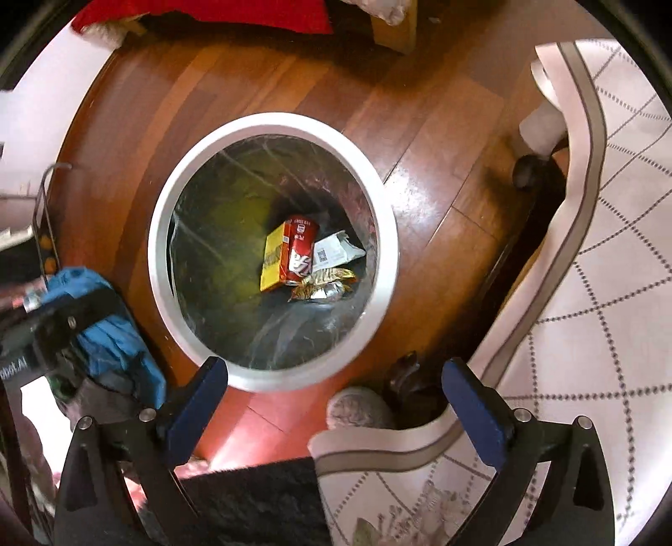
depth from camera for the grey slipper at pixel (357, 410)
408 millimeters

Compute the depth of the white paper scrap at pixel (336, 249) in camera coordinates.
370 millimeters

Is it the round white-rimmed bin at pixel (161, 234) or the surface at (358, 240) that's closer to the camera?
the round white-rimmed bin at pixel (161, 234)

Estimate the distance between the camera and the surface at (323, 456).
211 millimeters

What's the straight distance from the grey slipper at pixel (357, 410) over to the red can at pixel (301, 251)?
278 millimeters

